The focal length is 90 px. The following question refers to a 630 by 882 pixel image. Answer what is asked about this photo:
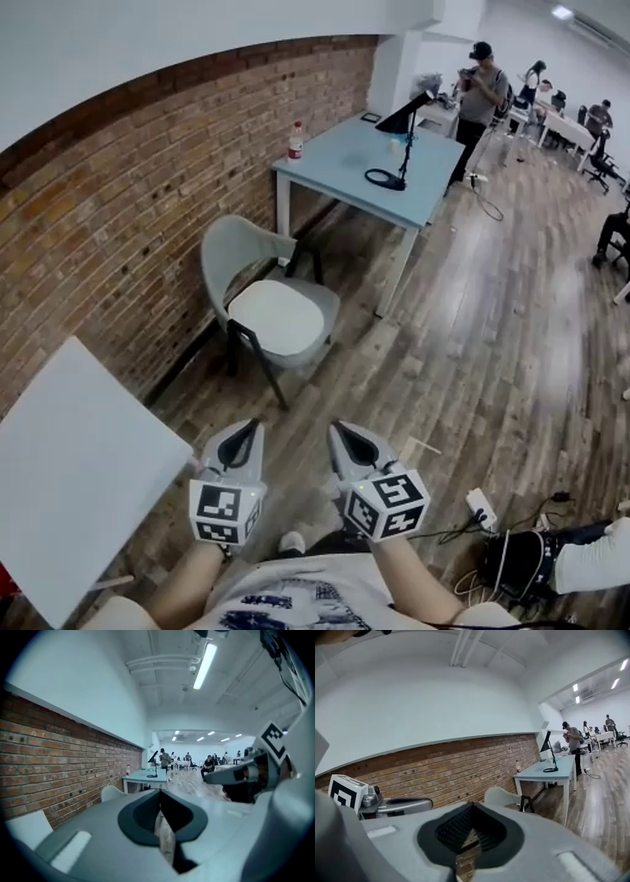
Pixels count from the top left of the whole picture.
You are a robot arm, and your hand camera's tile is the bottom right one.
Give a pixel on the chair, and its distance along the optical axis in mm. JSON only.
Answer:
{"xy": [505, 796], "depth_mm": 949}

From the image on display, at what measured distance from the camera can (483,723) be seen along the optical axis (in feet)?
3.570

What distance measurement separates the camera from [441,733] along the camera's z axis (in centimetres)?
83.8

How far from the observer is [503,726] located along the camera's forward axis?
123.8cm

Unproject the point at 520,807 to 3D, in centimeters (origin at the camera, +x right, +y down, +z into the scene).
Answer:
(57.8, 61.2, 87.3)

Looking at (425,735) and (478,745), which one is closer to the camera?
(425,735)

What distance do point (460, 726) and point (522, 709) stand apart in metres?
1.533

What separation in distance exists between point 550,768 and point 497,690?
5.161 feet

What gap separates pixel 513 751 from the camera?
4.718 ft

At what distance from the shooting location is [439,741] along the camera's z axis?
2.768ft

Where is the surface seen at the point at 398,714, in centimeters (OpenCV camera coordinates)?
(-73.3, -42.0, 67.6)

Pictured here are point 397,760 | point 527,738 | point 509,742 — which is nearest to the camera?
point 397,760

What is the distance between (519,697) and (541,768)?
1664mm

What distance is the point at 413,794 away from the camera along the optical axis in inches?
28.97

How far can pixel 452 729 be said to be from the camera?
895 mm

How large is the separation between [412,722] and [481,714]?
816 millimetres

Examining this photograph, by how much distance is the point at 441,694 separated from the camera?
905 mm

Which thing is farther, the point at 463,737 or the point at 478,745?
the point at 478,745
